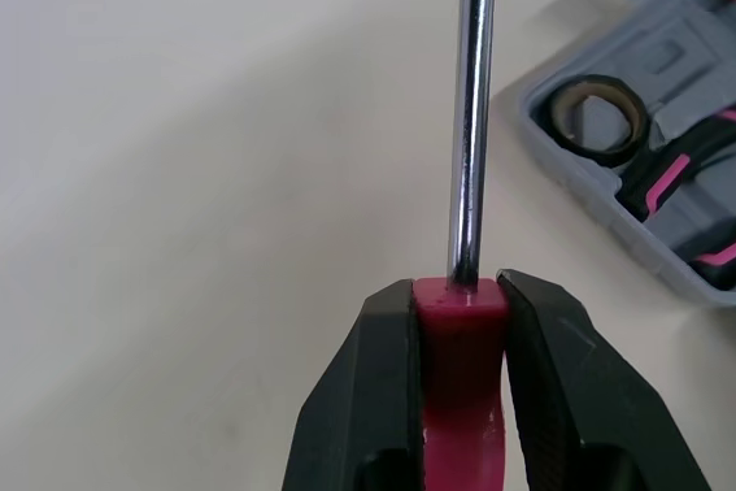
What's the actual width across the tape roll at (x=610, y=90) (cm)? 4.2 cm.
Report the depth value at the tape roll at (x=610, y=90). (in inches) 8.5 in.
